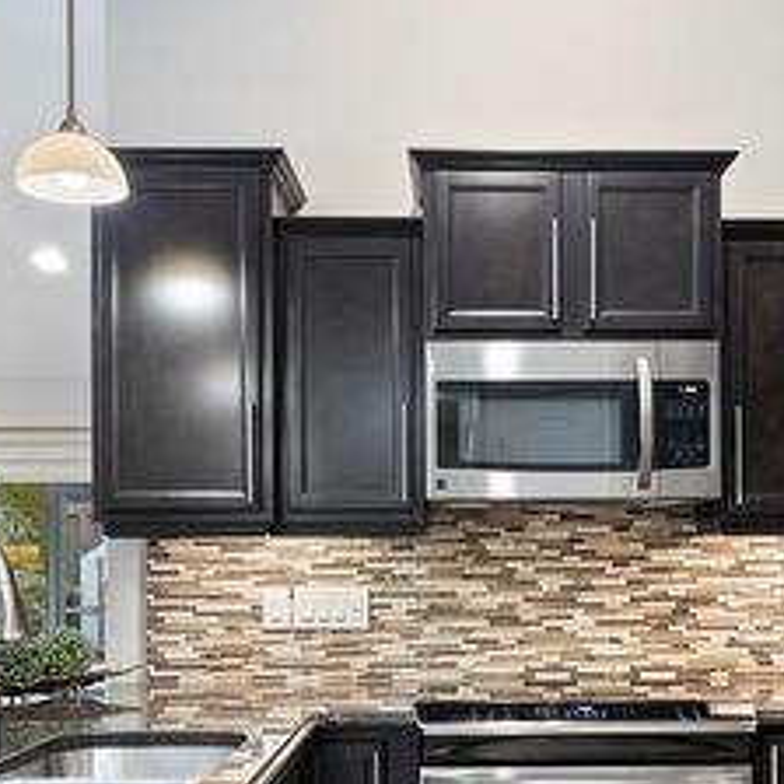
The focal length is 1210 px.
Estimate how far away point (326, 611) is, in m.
3.52
